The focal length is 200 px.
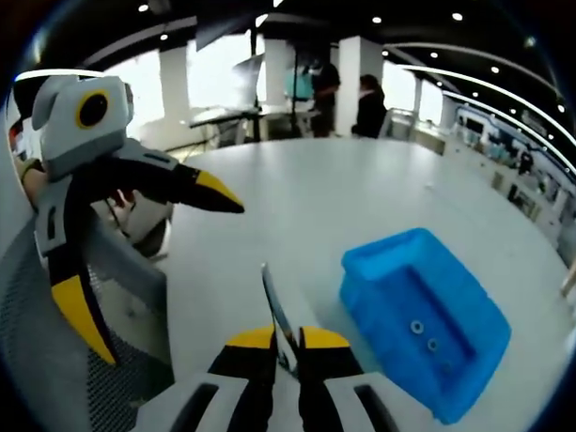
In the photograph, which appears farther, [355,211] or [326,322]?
[355,211]

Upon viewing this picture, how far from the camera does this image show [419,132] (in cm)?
241.1

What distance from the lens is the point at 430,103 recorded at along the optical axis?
382.4cm

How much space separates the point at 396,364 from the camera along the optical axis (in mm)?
101

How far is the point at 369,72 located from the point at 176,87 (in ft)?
12.109

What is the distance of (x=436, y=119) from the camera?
4060mm

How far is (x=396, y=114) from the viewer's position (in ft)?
4.476

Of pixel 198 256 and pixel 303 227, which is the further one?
pixel 303 227

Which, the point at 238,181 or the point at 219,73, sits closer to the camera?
the point at 238,181

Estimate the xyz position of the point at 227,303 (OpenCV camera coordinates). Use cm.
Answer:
(-5.9, 8.5, 17.4)

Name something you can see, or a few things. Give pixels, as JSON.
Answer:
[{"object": "container", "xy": [458, 359]}, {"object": "mesh office chair", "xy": [87, 355]}]

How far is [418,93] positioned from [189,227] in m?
5.947

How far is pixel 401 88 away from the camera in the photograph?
11.684 ft

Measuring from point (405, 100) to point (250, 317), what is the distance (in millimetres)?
5579

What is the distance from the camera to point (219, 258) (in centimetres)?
22.4

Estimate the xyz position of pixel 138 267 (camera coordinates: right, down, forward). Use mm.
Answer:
(-161, 52, 165)

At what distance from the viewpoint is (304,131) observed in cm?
230.2

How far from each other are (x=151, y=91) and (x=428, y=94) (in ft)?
21.744
